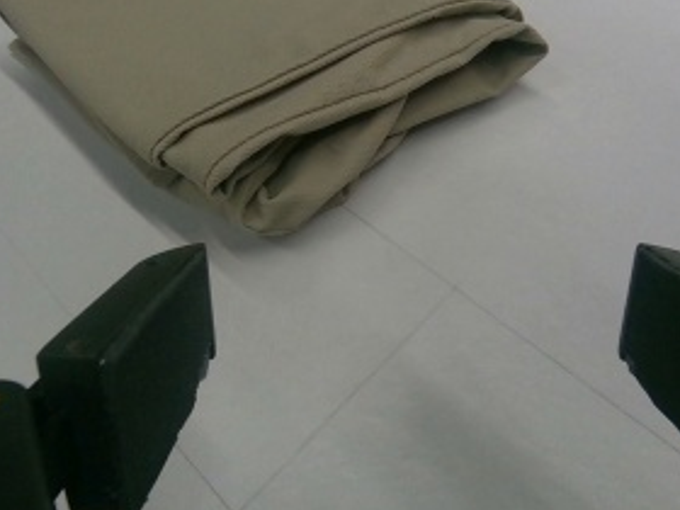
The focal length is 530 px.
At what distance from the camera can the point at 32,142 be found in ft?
0.738

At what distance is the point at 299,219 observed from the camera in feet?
0.575

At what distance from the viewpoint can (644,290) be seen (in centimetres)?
8.9

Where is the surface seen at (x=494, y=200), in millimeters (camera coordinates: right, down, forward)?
(57, -20, 190)

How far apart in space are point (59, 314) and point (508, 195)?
0.161m

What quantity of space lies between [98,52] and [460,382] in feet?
0.575

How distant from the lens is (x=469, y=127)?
0.693 ft

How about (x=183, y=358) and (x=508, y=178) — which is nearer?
(x=183, y=358)

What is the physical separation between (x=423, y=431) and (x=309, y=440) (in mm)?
32

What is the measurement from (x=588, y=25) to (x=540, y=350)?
0.172 metres

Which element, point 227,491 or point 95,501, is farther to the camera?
point 227,491

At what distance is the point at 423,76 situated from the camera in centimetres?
18.1

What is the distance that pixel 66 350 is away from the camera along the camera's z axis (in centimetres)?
6.7

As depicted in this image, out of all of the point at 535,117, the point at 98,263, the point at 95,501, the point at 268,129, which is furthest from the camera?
the point at 535,117

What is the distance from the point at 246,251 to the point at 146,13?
0.114 meters

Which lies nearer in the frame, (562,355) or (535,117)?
(562,355)

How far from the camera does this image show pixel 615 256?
173mm

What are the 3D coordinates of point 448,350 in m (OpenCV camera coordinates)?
(0.033, 0.029, 0.161)

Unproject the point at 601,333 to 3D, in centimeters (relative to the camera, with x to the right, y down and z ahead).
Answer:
(8.1, 2.4, 15.9)

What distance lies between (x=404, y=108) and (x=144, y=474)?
15.6cm

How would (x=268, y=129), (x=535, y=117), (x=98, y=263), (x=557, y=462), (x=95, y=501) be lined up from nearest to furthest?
(x=95, y=501)
(x=557, y=462)
(x=268, y=129)
(x=98, y=263)
(x=535, y=117)

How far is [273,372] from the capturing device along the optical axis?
0.533ft

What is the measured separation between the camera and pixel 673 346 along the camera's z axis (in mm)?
83
